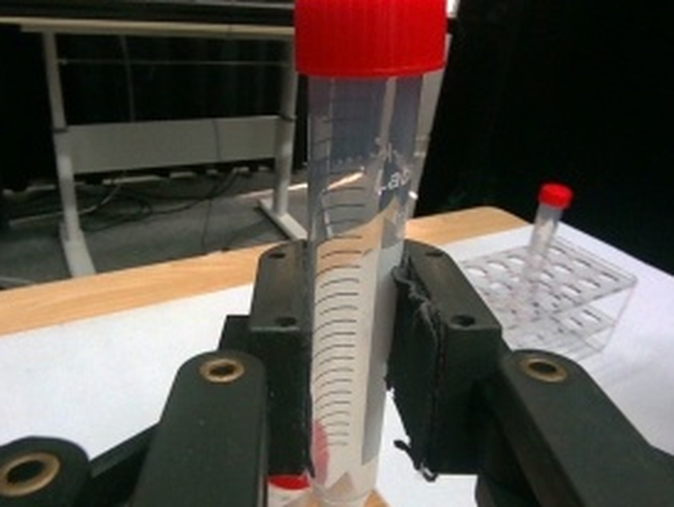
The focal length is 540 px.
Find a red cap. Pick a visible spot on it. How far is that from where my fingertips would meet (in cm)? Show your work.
Where the fingertips would meet: at (345, 305), depth: about 11.4 cm
Red cap: at (370, 28), depth: about 6.3 cm
Ahead = object depth - fingertip depth = 6.3 - 11.4 = -5.1 cm
Right of the fingertips: about -0.1 cm
Down from the fingertips: about -3.6 cm
Straight-line distance = sqrt(ahead^2 + right^2 + down^2) = sqrt((-5.1)^2 + (-0.1)^2 + (-3.6)^2) = 6.2 cm
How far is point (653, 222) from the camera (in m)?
1.08
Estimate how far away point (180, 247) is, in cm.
181.9
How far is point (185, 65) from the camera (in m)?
2.01
